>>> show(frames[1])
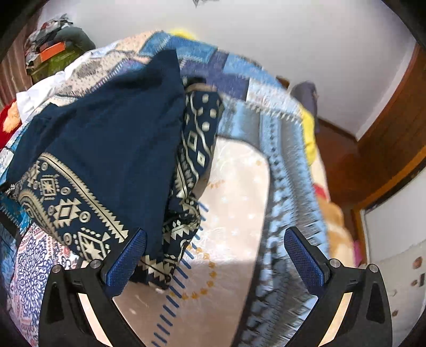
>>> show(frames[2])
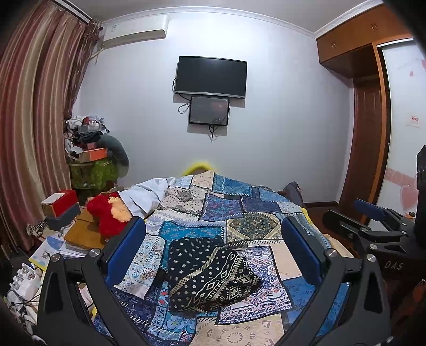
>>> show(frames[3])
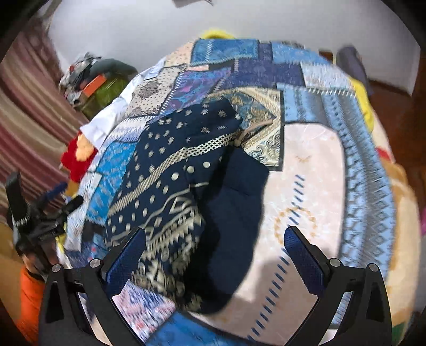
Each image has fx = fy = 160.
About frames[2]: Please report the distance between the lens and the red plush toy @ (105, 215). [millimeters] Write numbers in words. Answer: five hundred sixty-four millimetres
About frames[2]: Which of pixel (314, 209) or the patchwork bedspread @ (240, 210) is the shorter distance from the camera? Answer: the patchwork bedspread @ (240, 210)
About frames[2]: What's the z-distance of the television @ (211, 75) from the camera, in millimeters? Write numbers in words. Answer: one thousand five hundred twenty-two millimetres
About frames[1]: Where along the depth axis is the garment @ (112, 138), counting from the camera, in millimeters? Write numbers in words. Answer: one hundred fifty-six millimetres
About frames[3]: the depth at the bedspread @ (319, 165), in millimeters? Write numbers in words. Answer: one hundred eighty-seven millimetres
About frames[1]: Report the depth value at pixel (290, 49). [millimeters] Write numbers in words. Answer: eight hundred eighty-two millimetres
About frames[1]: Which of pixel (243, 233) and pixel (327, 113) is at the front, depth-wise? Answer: pixel (243, 233)
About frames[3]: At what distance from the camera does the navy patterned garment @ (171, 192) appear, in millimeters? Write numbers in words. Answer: one hundred eighty-one millimetres
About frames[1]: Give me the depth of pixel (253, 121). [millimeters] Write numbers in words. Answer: two hundred sixty-one millimetres
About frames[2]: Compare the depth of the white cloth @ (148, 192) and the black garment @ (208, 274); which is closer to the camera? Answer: the black garment
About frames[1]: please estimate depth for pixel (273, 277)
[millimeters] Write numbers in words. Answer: one hundred twenty-six millimetres
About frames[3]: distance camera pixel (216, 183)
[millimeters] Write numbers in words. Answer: two hundred twenty-two millimetres
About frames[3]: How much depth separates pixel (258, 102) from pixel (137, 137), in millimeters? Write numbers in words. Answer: one hundred sixty-eight millimetres
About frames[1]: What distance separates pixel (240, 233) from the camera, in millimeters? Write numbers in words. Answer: one hundred forty-nine millimetres
